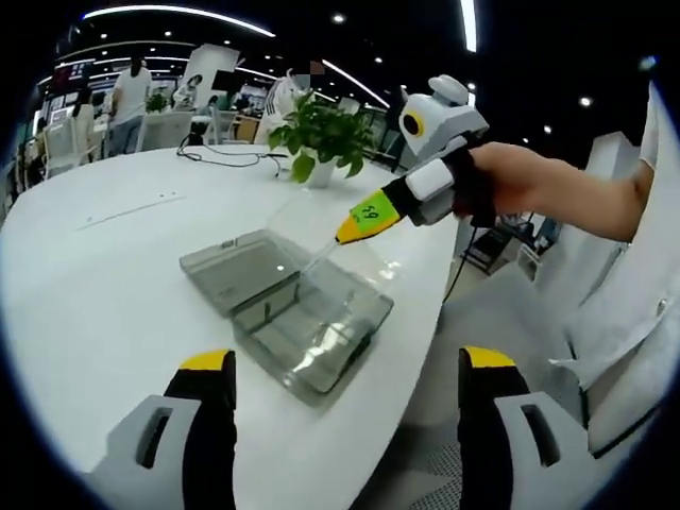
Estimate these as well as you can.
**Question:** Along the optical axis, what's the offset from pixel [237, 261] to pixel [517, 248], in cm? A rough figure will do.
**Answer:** 202

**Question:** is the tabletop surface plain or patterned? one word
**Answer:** Plain

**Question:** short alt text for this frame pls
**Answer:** Open clear plastic case on white table

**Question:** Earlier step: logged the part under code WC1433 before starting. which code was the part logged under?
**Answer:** The part was logged under code WC1433.

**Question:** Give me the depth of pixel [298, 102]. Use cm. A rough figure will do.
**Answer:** 61

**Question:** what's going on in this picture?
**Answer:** A hand-held gripper with yellow tips reaches toward an open, see-through grey plastic case on a white table, with a leafy plant and people in the background.

